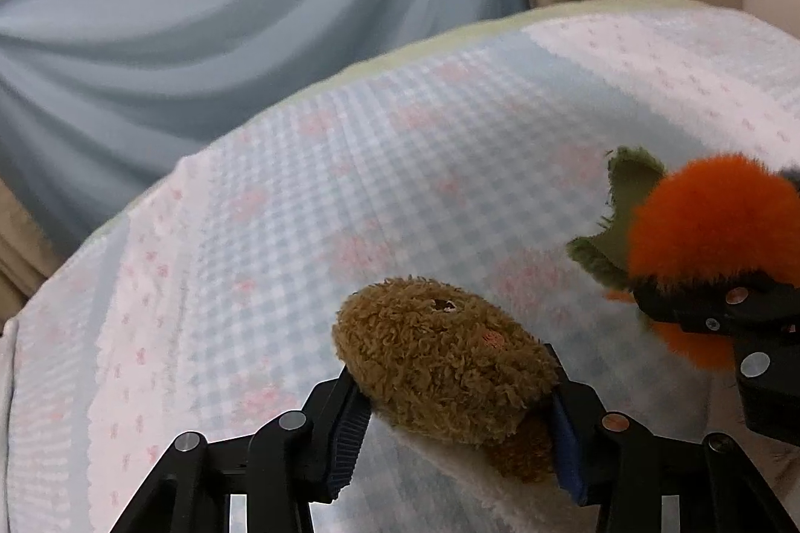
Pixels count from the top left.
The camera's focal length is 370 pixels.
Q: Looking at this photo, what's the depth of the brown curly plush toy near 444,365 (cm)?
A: 9.6 centimetres
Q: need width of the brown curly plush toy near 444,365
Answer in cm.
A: 4.5 centimetres
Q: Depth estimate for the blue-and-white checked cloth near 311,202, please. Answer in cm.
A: 26.2 centimetres
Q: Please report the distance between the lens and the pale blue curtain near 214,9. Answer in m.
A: 0.403 metres
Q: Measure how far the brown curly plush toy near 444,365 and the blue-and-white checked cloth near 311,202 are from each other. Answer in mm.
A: 213 millimetres
